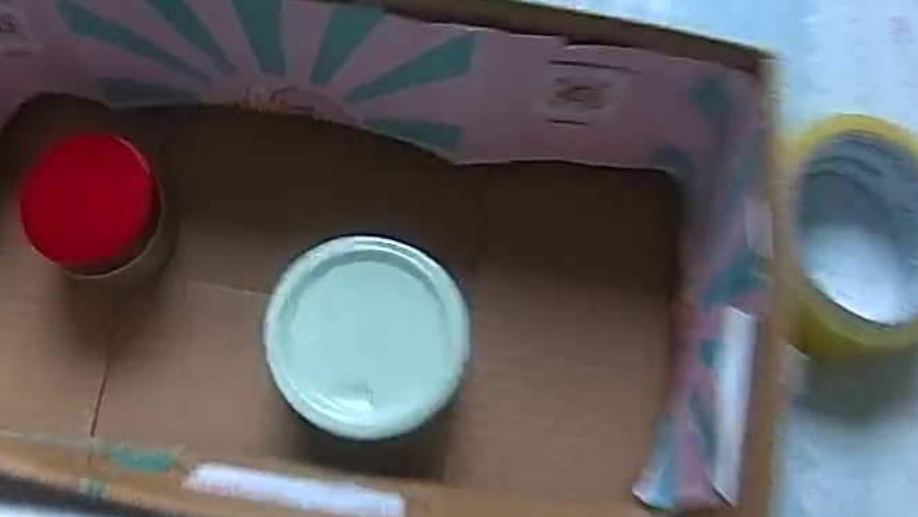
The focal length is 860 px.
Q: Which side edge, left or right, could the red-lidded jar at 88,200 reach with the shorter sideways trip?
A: left
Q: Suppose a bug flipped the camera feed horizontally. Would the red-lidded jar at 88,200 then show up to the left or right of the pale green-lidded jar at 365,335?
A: right
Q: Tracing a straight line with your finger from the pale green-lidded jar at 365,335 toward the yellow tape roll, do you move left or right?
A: right
